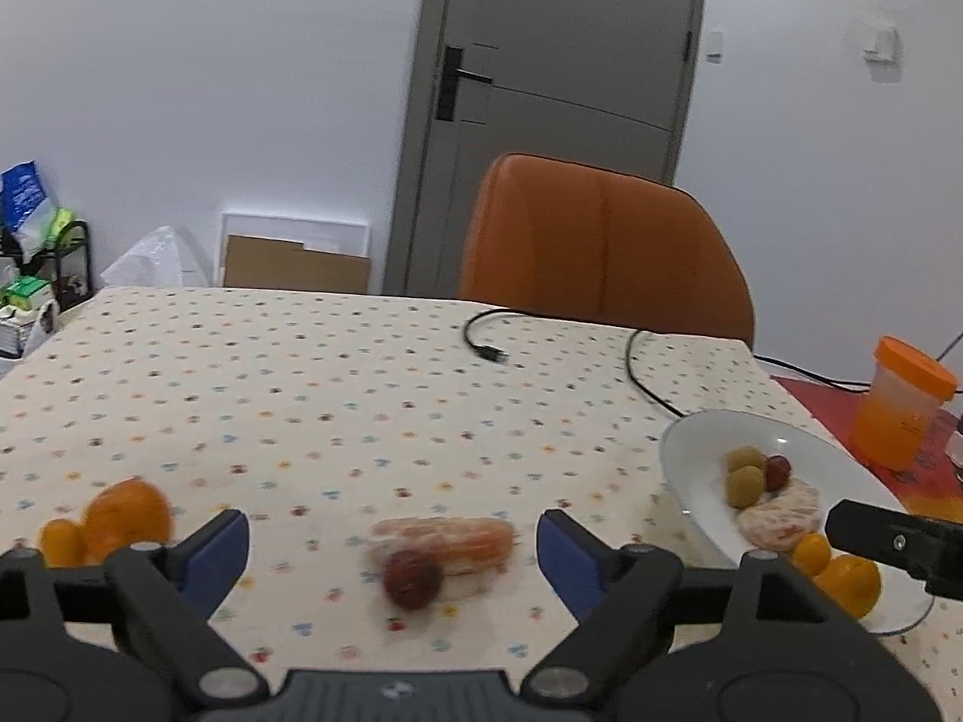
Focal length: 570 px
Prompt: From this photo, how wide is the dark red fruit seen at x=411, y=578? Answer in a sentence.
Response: The true width of the dark red fruit seen at x=411, y=578 is 0.024 metres.

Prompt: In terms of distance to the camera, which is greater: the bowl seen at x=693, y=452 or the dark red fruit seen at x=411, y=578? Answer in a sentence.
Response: Measured from the camera, the farther of the bowl seen at x=693, y=452 and the dark red fruit seen at x=411, y=578 is the bowl.

